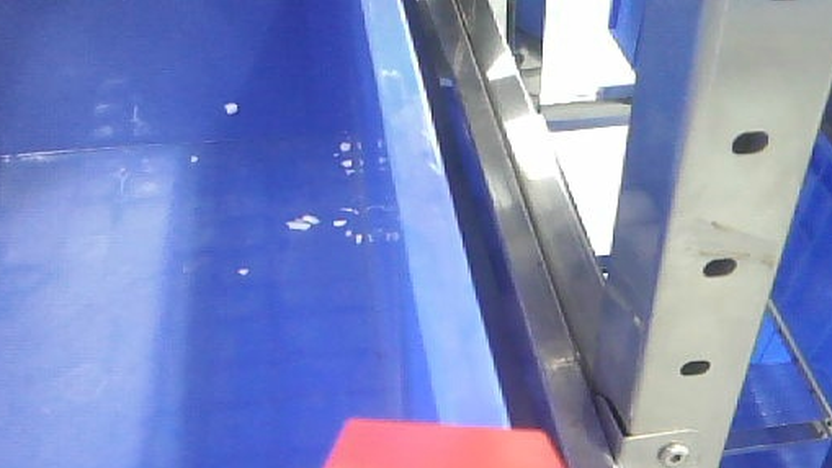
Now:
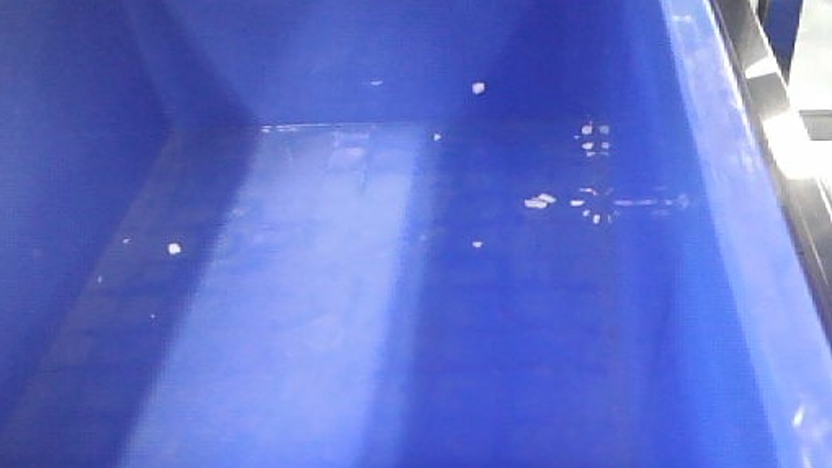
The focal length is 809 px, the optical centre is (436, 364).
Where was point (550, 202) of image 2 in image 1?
[313, 223]
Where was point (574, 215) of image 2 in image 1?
[337, 236]
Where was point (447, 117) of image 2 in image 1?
[204, 138]
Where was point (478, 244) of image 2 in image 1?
[244, 272]
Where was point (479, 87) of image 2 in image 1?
[232, 107]
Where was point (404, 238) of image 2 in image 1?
[166, 271]
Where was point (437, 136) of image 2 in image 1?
[194, 159]
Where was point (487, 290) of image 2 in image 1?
[256, 320]
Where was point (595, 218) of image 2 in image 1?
[358, 238]
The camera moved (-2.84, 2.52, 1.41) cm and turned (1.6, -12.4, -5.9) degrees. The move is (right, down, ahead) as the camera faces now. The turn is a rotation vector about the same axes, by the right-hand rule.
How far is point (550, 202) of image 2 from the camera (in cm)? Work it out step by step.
Match in image 1: (313, 223)
Lens distortion: small
With the camera's turn undone = (313, 223) rotated by (-1.6, 12.4, 5.9) degrees = (503, 244)
Parallax in x = 503 − 550 = -47 px
Pixels from centre = 503 − 436 = 67 px
Depth = (focal length × move right − pixels from centre × move ahead) / parallax = (809 × (-2.84) − 67 × 1.41) / (-47) = (-2297.56 − 94.47) / (-47) = -2392.03 / (-47) = 50.9 cm
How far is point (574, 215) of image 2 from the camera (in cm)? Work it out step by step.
Match in image 1: (337, 236)
Lens distortion: small
With the camera's turn undone = (337, 236) rotated by (-1.6, 12.4, 5.9) degrees = (525, 259)
Parallax in x = 525 − 574 = -49 px
Pixels from centre = 525 − 436 = 89 px
Depth = (focal length × move right − pixels from centre × move ahead) / parallax = (809 × (-2.84) − 89 × 1.41) / (-49) = (-2297.56 − 125.49) / (-49) = -2423.05 / (-49) = 49.5 cm
